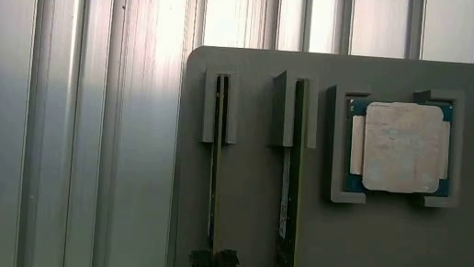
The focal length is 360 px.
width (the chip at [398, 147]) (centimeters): 5.0
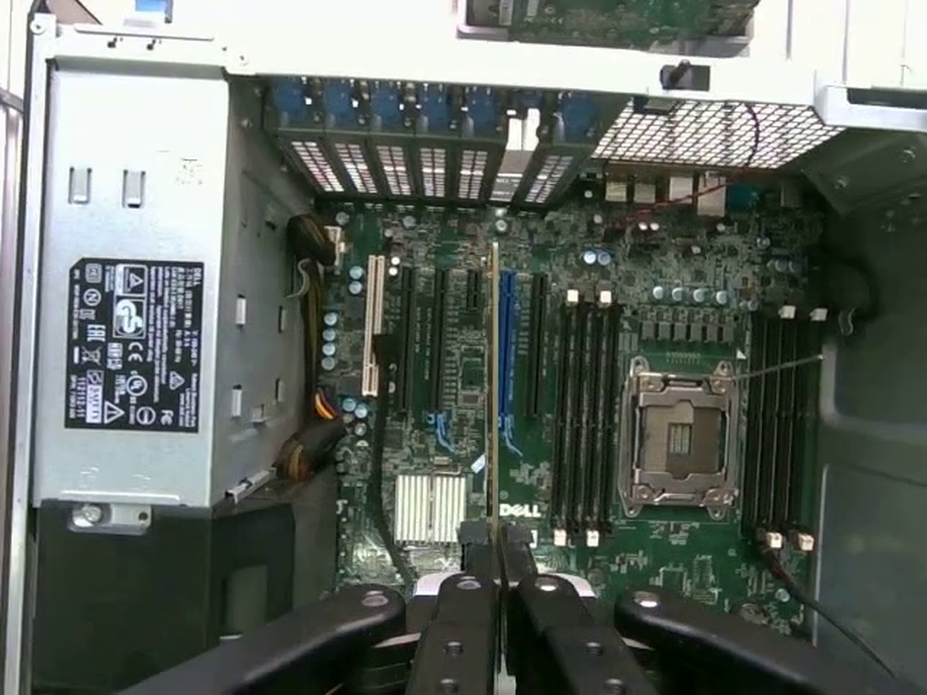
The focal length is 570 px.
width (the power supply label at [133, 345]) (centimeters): 5.0
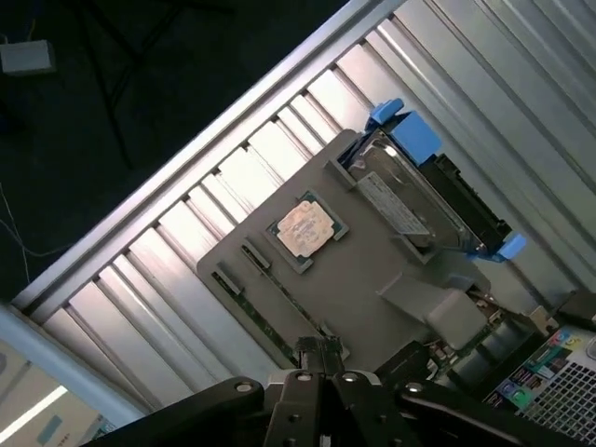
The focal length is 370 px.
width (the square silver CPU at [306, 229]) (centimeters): 4.9
